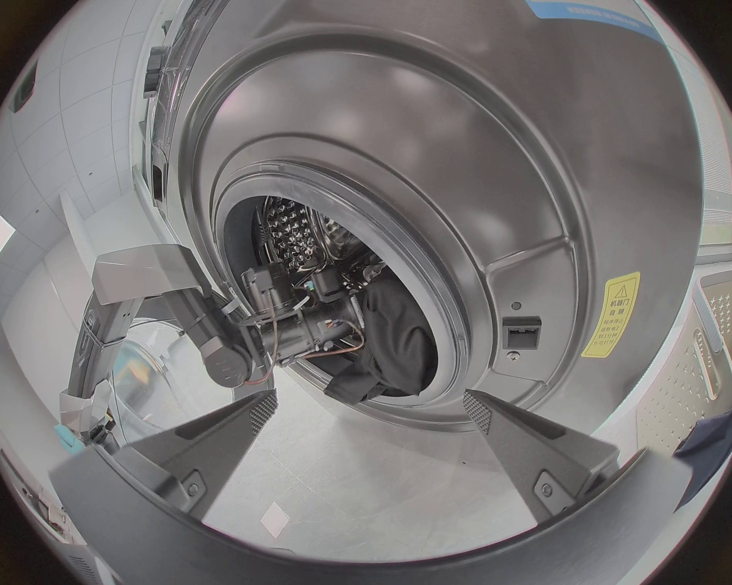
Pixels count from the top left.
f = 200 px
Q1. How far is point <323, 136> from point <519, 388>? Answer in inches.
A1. It comes to 8.2 inches.

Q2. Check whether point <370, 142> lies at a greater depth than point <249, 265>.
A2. No.

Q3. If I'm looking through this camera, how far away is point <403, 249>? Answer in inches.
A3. 3.9 inches from the camera.

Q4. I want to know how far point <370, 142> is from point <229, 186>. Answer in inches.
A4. roughly 5.2 inches

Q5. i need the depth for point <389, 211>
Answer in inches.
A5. Point <389, 211> sits about 3.7 inches away.

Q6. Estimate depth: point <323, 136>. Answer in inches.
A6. 3.3 inches or so.

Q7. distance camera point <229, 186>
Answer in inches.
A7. 5.3 inches or so.

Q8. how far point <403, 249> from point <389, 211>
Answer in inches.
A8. Roughly 0.8 inches in a straight line.

